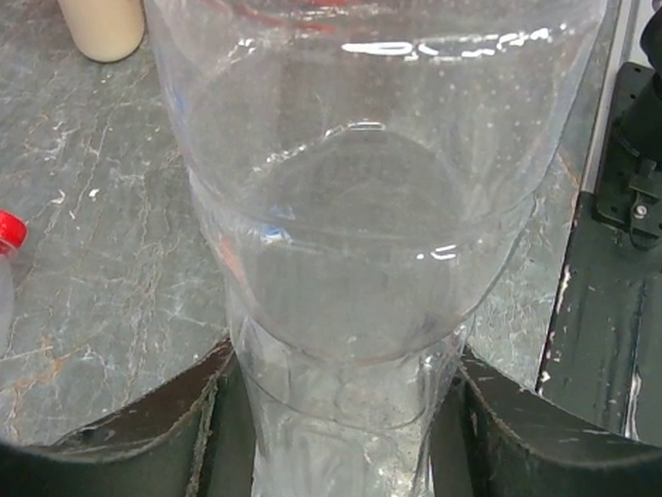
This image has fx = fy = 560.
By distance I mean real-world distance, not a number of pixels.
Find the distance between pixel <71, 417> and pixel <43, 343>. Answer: 5.4 centimetres
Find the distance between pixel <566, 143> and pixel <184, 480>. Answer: 48.6 centimetres
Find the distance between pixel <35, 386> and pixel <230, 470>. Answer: 30.2 centimetres
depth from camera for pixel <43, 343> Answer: 36.2 centimetres
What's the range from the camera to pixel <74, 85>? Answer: 47.7 centimetres
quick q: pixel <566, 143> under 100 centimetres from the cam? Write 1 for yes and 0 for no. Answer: 1
